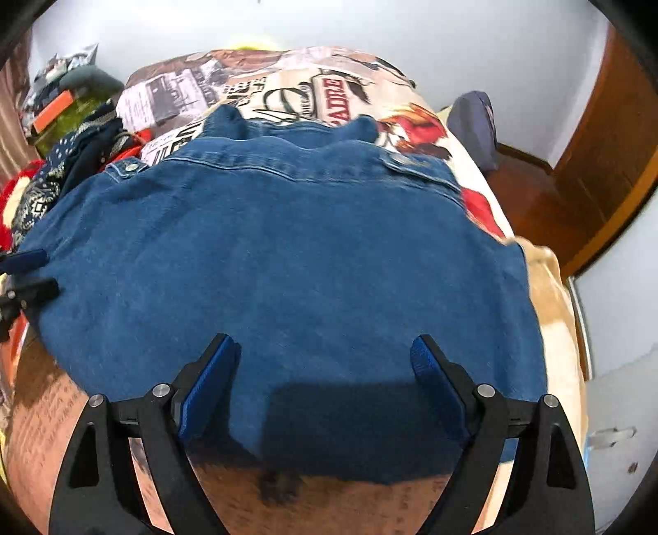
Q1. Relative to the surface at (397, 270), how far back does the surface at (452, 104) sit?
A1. About 86.4 centimetres.

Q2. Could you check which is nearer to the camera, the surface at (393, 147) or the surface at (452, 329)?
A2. That's the surface at (452, 329).

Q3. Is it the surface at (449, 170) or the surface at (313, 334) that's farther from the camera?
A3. The surface at (449, 170) lies farther out.

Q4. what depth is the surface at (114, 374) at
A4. Close to 10.3 centimetres.

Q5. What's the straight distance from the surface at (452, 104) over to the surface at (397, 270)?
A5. That's roughly 141.9 centimetres.

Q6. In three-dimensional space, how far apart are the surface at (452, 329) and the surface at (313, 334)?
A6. Roughly 8.0 centimetres in a straight line.

